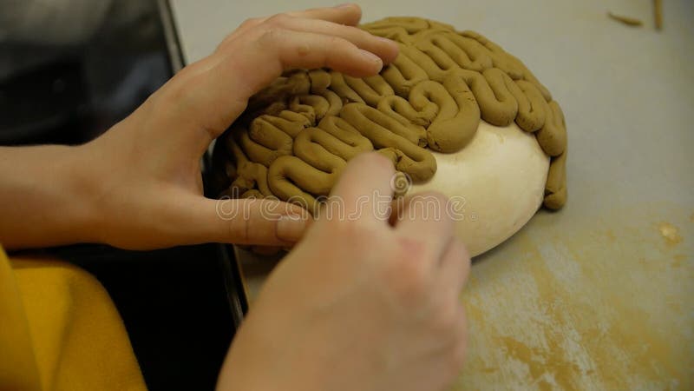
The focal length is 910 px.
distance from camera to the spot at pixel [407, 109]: 42 cm
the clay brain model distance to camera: 41 cm
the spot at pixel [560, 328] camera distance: 42 cm
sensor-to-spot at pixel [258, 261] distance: 43 cm
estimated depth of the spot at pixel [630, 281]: 44 cm
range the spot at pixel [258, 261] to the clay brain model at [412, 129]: 10 cm
